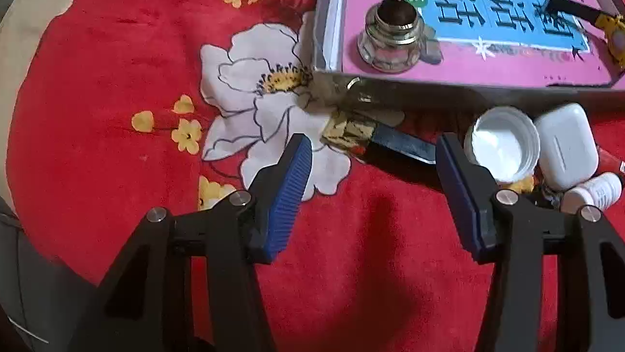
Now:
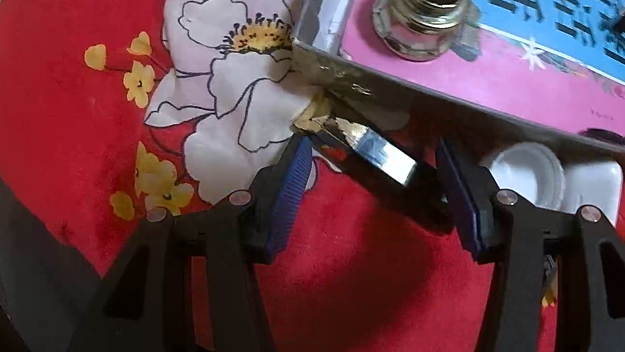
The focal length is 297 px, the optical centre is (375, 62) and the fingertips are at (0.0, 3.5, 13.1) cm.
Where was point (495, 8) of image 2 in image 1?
[445, 24]
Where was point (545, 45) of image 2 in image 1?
[491, 39]
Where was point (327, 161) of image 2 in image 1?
[354, 157]
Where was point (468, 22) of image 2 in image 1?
[427, 39]
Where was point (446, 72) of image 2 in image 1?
[421, 75]
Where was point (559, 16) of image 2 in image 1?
[498, 16]
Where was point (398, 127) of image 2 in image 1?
[398, 122]
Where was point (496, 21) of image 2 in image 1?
[449, 33]
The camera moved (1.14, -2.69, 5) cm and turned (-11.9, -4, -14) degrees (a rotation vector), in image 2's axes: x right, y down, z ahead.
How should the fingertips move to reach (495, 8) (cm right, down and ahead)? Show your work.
Match in image 1: (445, 24)
Lens distortion: too large to triangulate
Depth ~ 15.9 cm
Right of the camera ~ 6.9 cm
Down from the camera ~ -3.1 cm
From the fingertips = (right, down, depth) - fingertips = (6.9, -3.1, 15.9) - (0.0, 3.5, 13.1) = (6.9, -6.6, 2.8) cm
Would closing now pinch that exact spot? no
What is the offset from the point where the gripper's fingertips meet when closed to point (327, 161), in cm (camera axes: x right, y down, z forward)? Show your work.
Match in image 1: (354, 157)
Lens distortion: small
Without the rotation = (354, 157) rotated by (11.9, 4, 14) degrees = (361, 88)
Parallax in y = 88 - 161 = -73 px
Pixels from centre = 88 - 62 = 26 px
Depth = (focal length * move down - pixels from centre * move ahead) / parallax = (297 * (-2.69) - 26 * 5) / (-73) = (-798.93 - 130) / (-73) = -928.93 / (-73) = 12.7 cm
Right of the camera ~ -2.2 cm
Down from the camera ~ 4.4 cm
From the fingertips = (right, down, depth) - fingertips = (-2.2, 4.4, 12.7) - (0.0, 3.5, 13.1) = (-2.2, 0.9, -0.4) cm
Would closing now pinch that exact spot? maybe
